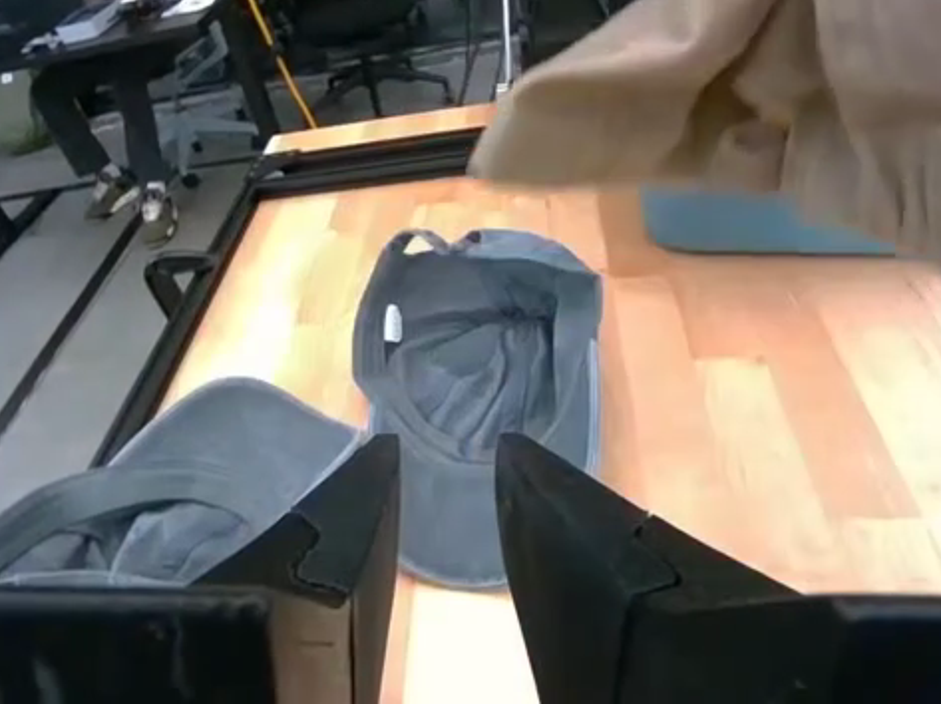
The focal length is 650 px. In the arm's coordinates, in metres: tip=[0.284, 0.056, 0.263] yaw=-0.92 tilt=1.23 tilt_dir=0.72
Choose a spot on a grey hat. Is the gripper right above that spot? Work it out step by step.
Grey hat: at (476, 319)
Going straight down, the gripper lands: below the picture
Offset right in the picture ≈ 0.009 m
Offset up in the picture ≈ 0.335 m
Picture right, in the arm's axes = (cos(yaw), sin(yaw)) = (cos(-0.92), sin(-0.92)) = (0.606, -0.796)
Picture up, in the arm's axes = (-sin(yaw), cos(yaw)) = (0.796, 0.606)
Move = offset right · picture right + offset up · picture up = 0.009 · (0.606, -0.796) + 0.335 · (0.796, 0.606) = (0.272, 0.196) m
New position = tip + move = (0.284, 0.056) + (0.272, 0.196) = (0.556, 0.252) m
Length of the move = √(0.272² + 0.196²) = 0.335 m
Lined up (within 0.02 m)? 0.335 ≥ 0.02, so no
